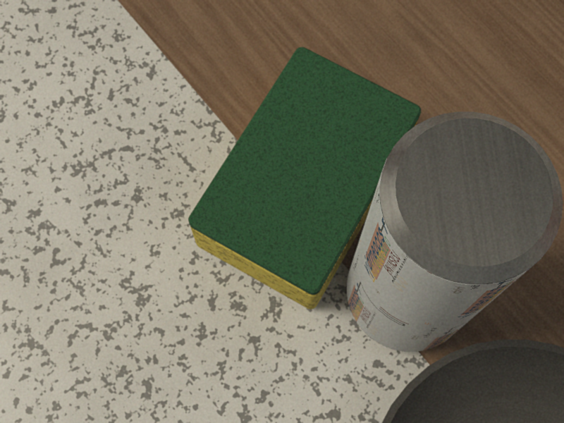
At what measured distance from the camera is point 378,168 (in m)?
0.344

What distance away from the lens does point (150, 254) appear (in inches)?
14.57

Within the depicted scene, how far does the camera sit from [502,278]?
23.2 centimetres

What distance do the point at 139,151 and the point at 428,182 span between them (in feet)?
0.605

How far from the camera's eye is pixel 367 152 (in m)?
0.346

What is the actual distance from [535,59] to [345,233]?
0.466 feet

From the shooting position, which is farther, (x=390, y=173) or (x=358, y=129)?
(x=358, y=129)

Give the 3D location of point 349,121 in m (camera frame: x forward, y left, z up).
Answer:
(0.351, -0.028, 0.038)

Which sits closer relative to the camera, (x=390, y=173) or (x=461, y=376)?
(x=390, y=173)

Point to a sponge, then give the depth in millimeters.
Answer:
[302, 177], 343 millimeters

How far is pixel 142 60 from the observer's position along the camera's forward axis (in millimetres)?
400

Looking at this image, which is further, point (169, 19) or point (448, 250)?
point (169, 19)

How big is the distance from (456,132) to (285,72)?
0.131 m

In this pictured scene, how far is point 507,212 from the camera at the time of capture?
23.5cm

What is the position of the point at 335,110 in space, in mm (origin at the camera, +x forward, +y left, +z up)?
(352, -23, 43)

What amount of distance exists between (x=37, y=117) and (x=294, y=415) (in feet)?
0.598

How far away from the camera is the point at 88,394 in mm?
351

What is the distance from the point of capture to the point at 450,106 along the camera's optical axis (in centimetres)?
39.2
